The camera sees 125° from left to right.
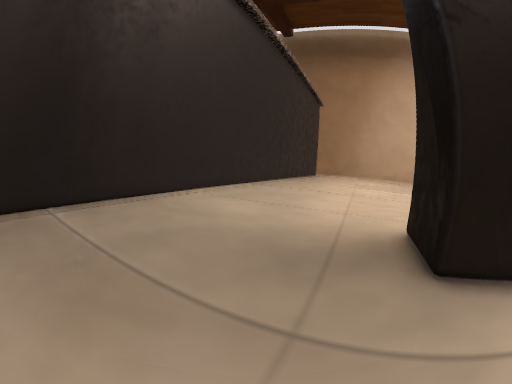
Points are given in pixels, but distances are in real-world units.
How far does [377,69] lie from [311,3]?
1.870 metres

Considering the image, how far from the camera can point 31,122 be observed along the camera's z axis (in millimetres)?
316

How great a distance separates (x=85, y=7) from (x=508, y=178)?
34.19 inches

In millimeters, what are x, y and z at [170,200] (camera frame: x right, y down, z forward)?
(-238, 24, 621)

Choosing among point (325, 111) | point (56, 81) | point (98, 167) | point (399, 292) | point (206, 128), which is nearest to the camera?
point (399, 292)

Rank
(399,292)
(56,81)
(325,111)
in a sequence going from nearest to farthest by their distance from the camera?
1. (399,292)
2. (56,81)
3. (325,111)

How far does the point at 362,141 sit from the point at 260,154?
3.606m

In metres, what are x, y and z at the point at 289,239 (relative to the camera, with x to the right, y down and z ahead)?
(0.054, 0.076, 0.366)

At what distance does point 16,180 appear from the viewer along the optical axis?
302 millimetres

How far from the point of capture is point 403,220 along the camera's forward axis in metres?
0.538

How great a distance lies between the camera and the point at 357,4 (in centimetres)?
298.9

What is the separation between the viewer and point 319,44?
433.4cm

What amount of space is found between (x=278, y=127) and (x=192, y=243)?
140.4 centimetres

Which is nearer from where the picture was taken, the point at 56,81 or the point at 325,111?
the point at 56,81

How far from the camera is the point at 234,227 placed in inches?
16.30

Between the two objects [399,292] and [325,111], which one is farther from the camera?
[325,111]

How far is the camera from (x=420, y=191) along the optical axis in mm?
326

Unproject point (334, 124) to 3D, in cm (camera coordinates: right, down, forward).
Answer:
(159.2, -136.9, 442.8)

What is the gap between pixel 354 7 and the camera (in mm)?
3102

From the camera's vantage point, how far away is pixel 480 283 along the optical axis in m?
0.180

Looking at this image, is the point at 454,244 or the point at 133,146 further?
the point at 133,146

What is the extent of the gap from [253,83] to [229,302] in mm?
1217

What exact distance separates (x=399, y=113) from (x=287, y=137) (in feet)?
11.362
